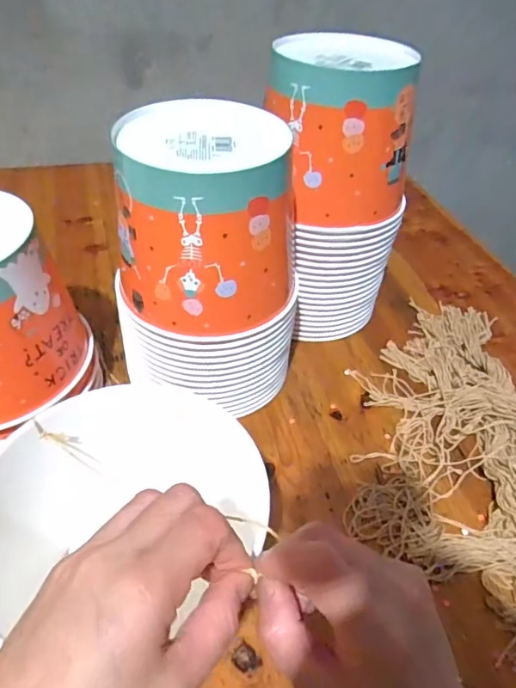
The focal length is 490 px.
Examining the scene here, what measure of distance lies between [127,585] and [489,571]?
31.7 cm

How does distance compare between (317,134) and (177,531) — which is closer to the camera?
(177,531)

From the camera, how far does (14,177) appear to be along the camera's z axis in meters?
0.803

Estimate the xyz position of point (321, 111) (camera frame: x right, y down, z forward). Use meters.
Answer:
(0.053, -0.193, 0.404)

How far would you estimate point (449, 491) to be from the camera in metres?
0.432

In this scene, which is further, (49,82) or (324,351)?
(49,82)

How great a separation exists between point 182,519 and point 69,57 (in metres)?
0.762

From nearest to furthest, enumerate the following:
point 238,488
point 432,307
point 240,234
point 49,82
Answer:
point 238,488, point 240,234, point 432,307, point 49,82

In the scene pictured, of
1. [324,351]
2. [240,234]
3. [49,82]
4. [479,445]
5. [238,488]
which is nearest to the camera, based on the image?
[238,488]

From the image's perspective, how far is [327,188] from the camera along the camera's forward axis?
44.1 centimetres

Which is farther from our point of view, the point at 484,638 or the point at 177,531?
the point at 484,638

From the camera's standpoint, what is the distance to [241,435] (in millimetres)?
308

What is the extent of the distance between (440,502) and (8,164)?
82.0 cm

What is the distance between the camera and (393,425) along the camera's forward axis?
47.8 centimetres

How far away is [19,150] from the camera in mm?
799

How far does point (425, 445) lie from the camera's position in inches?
18.04

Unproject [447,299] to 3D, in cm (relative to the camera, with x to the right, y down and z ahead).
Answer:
(24.3, -5.7, 62.3)

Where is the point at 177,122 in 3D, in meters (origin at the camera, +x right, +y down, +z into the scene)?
(-0.064, -0.176, 0.386)

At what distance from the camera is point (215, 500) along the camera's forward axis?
0.289 metres

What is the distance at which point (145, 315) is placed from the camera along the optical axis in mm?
398

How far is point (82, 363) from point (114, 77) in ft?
1.758

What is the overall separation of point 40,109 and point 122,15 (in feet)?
0.625

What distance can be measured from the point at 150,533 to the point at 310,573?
6.9 cm
